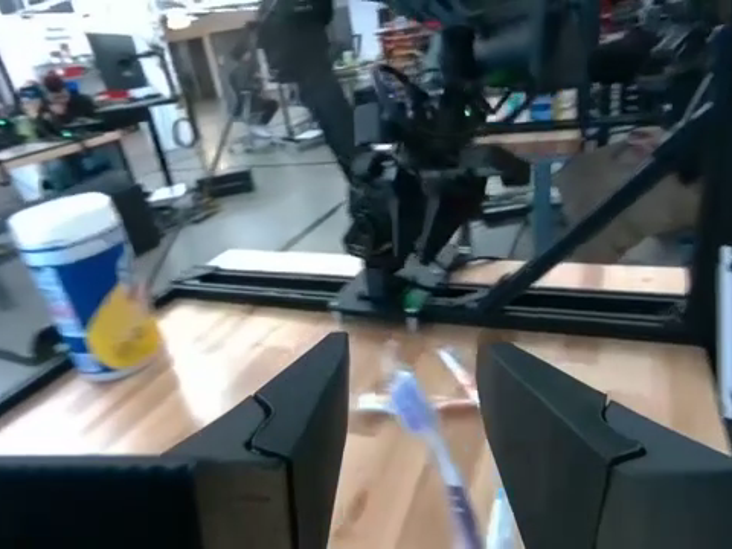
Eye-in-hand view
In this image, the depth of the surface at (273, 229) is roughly 3.86 m.
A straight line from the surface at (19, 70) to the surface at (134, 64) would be 0.89 m long.
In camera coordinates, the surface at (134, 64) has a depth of 4.33 m.
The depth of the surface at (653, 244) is 1.83 m.
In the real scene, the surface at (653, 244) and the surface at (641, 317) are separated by 1.52 m, point to point.
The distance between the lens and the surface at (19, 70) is 4.08 m.
